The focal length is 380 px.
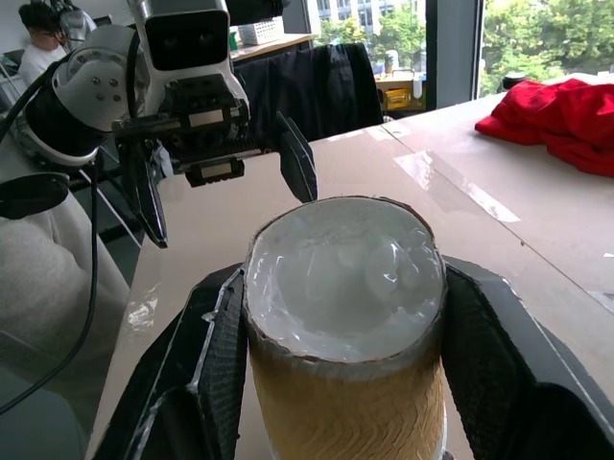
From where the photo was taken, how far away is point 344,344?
0.078m

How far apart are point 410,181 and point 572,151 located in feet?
0.639

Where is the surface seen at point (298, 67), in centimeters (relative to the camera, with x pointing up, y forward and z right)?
(43.8, 100.4, -1.4)

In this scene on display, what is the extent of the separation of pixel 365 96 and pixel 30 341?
2.911ft

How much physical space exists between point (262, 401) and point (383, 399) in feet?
0.113

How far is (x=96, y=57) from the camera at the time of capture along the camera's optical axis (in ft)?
0.861

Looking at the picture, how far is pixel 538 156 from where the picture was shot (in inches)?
19.36

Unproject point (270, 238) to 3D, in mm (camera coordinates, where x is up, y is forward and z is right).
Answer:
(-2, 102, -9)

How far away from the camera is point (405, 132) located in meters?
0.627

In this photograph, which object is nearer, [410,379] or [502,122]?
[410,379]

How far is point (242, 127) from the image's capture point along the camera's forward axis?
0.226 meters

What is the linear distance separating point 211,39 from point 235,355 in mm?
179

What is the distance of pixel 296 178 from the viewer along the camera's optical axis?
0.211m

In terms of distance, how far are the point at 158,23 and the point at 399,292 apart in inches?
7.02

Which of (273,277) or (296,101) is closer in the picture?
(273,277)

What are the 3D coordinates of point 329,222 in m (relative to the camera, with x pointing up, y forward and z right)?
(0.002, 0.103, 0.007)

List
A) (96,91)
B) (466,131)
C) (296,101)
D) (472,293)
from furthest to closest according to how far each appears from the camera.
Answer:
1. (296,101)
2. (466,131)
3. (96,91)
4. (472,293)

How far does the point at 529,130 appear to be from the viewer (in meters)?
0.519

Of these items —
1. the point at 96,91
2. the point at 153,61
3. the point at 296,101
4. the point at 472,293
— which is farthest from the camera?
the point at 296,101

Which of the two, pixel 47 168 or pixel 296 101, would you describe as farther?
pixel 296 101

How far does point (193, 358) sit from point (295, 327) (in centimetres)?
2.6

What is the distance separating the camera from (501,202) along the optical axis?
421 millimetres

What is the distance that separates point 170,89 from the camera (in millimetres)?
210
